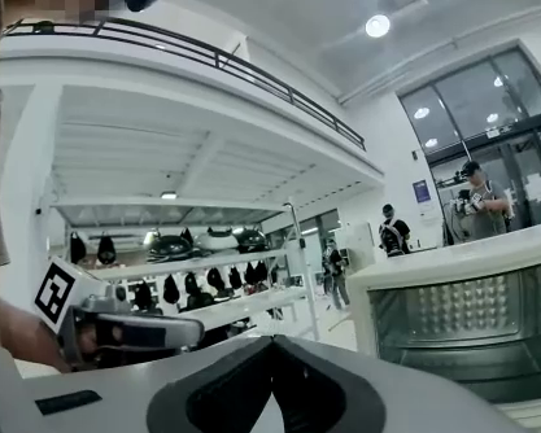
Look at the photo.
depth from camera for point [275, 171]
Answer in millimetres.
About 3306 mm.
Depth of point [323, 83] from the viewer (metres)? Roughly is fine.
About 3.99 m.
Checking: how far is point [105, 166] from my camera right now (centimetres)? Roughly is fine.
About 212 cm.
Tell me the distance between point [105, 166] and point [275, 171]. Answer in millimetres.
About 2509 mm.
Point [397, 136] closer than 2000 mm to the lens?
Nope.
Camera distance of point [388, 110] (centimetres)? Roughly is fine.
About 386 cm.
